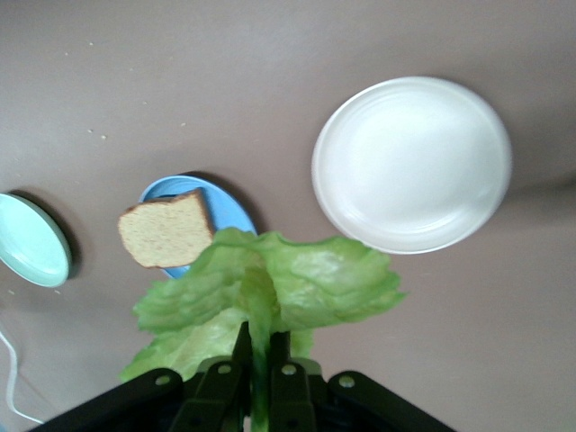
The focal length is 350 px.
How much distance separates the camera from the blue plate at (226, 202), in mm? Number only.
481
camera to pixel (418, 259) distance pls
(Unit: mm) Number only.
442
Tell me the distance between the camera and the leaf at (271, 292). (Unit: mm) Number only.
146
Checking: how far is pixel (496, 192) from my camera right now, in mm? Number only.
355
Give me the range from the camera to pixel (480, 193). (Unit: mm) Number only.
368
